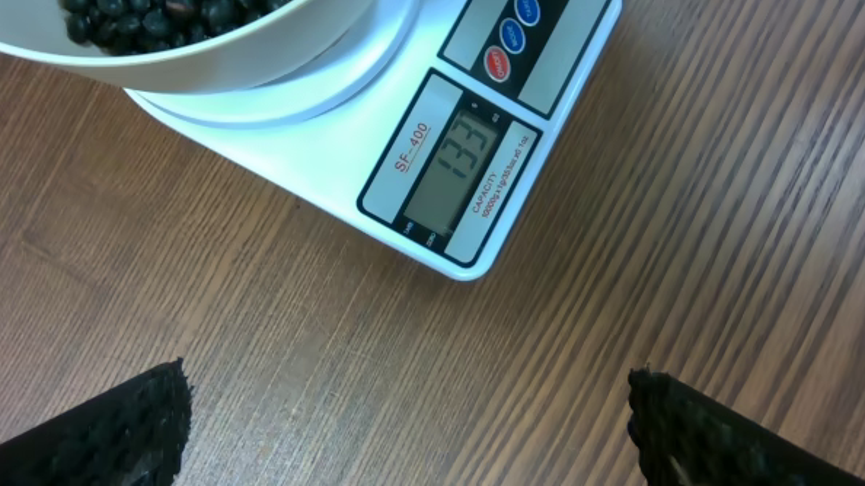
- wrist image vertical delta from the tool axis to the white bowl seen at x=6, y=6: 0.069 m up.
- the white bowl lateral offset from the fingertips: 0.131 m to the left.
- the scale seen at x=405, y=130 lateral offset from the fingertips: 0.006 m to the left.
- TCP correction for the display: 0.017 m to the right / 0.009 m up.
